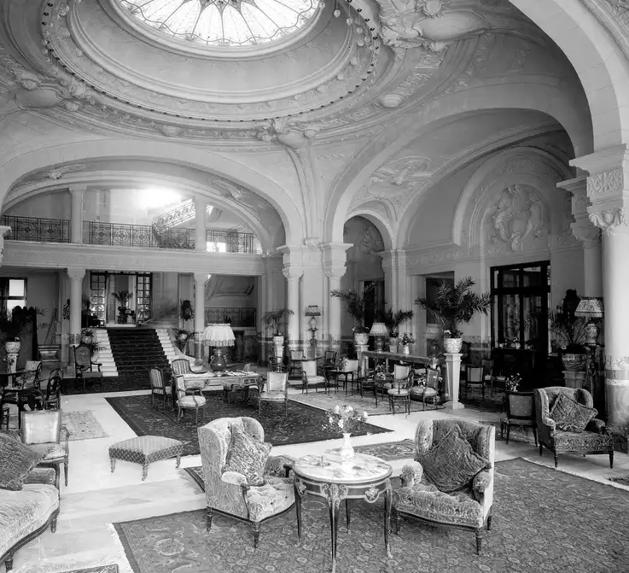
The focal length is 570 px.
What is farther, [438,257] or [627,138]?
[438,257]

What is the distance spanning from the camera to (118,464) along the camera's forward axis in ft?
22.5

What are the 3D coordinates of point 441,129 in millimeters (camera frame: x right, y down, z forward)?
(2751, -3399, 12264)

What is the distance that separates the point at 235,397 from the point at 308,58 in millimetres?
6858

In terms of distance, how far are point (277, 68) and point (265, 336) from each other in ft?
30.3

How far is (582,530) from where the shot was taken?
15.7ft

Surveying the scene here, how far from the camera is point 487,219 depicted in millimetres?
15141

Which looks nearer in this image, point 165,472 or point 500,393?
point 165,472

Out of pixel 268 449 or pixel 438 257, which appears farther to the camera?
pixel 438 257

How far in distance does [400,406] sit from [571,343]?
350 centimetres

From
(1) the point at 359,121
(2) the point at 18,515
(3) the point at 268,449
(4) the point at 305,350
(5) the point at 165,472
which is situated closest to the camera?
(2) the point at 18,515

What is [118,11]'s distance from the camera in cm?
977

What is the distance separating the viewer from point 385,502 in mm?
4404

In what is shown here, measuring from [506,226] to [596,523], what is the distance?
414 inches

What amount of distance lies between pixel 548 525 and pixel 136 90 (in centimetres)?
1014

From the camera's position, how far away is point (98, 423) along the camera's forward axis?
31.2 ft

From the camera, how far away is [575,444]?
21.9 ft

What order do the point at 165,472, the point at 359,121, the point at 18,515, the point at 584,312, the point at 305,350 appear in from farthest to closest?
1. the point at 305,350
2. the point at 359,121
3. the point at 584,312
4. the point at 165,472
5. the point at 18,515

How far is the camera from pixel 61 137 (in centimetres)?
1258

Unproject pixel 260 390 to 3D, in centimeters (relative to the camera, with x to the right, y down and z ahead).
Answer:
(-103, 198, 1101)

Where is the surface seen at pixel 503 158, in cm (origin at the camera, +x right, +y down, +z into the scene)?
(471, -319, 1412)

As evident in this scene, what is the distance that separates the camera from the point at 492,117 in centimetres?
1167

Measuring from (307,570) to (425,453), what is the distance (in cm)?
158
